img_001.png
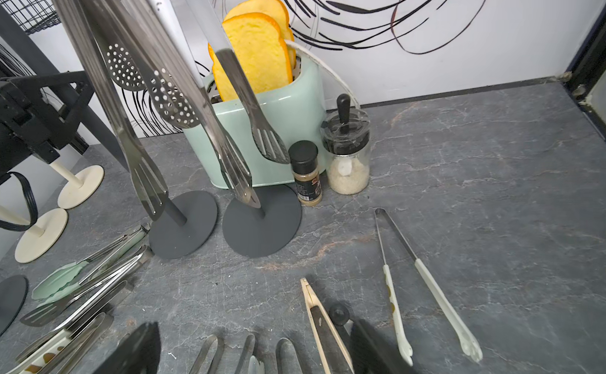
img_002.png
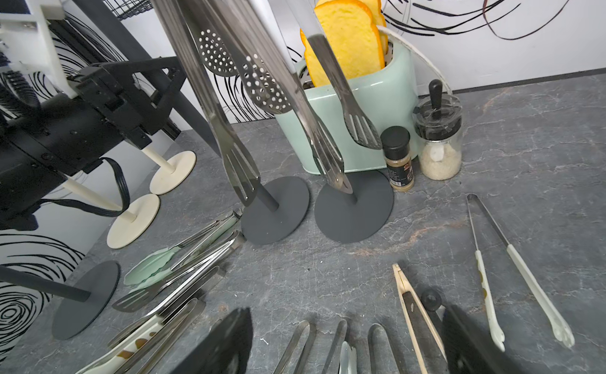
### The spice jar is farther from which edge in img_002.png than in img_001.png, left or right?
Left

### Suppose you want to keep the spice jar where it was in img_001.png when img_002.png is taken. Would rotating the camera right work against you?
No

